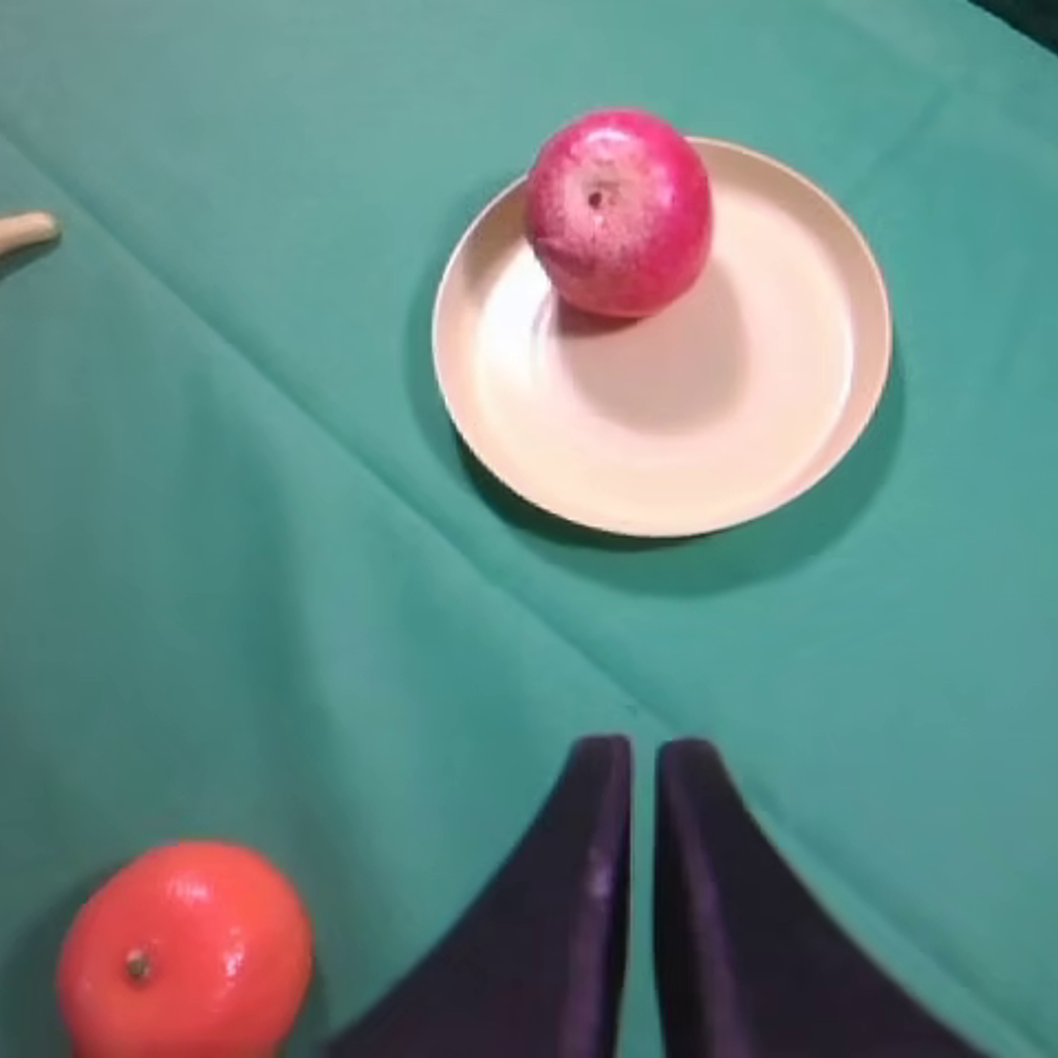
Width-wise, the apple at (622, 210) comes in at 7 cm.
